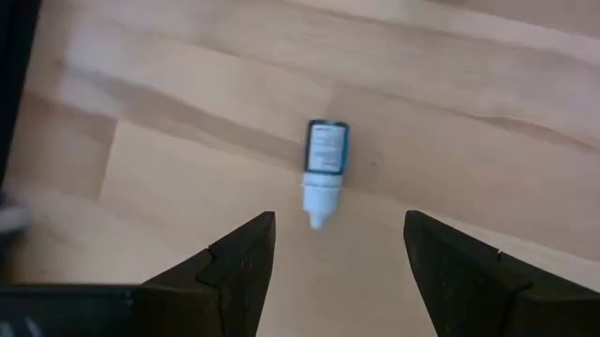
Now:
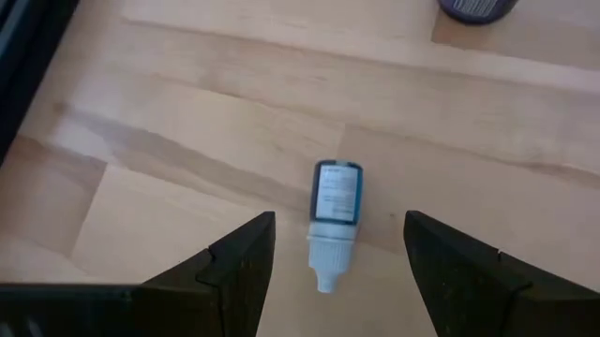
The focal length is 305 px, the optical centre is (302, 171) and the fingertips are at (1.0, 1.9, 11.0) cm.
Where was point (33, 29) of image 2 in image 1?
out of view
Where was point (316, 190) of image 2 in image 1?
[308, 146]
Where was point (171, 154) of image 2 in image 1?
[176, 111]
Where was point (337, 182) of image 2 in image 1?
[327, 139]
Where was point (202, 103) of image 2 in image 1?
[199, 60]
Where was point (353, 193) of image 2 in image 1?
[340, 148]
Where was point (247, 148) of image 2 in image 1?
[245, 105]
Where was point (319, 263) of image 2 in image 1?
[311, 206]
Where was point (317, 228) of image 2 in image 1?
[310, 178]
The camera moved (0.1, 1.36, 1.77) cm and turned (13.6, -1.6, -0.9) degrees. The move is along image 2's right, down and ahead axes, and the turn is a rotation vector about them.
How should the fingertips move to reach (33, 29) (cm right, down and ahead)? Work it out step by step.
Same point in image 1: out of view, so can't triangulate
Estimated depth ≈ 15.4 cm
Right of the camera ≈ -13.8 cm
Down from the camera ≈ -7.3 cm
Offset = (right, down, depth) − fingertips = (-13.8, -7.3, 15.4) − (1.0, 1.9, 11.0) = (-14.8, -9.2, 4.4) cm
If I closed now, would that point be between the fingertips? no
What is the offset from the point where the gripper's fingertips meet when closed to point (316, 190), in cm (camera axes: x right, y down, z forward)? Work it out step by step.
Same point in image 1: (308, 146)
Lens distortion: small
With the camera's turn undone = (308, 146) rotated by (-13.6, 1.6, 0.9) degrees = (316, 219)
Shift in y = 219 − 190 = 29 px
Pixels from centre = 219 − 171 = 48 px
Depth = (focal length × move down − pixels from centre × move ahead) ÷ shift = (305 × 1.36 − 48 × 1.77) ÷ 29 = (414.8 − 84.96) ÷ 29 = 329.84 ÷ 29 = 11.4 cm
Right of the camera = (x − centre x) × depth ÷ focal length = (316 − 302) × 11.4 ÷ 305 = 0.5 cm
Down from the camera = (y − centre y) × depth ÷ focal length = (190 − 171) × 11.4 ÷ 305 = 0.7 cm
Offset = (right, down, depth) − fingertips = (0.5, 0.7, 11.4) − (1.0, 1.9, 11.0) = (-0.5, -1.2, 0.4) cm
If I closed now, would that point be between the fingertips? maybe
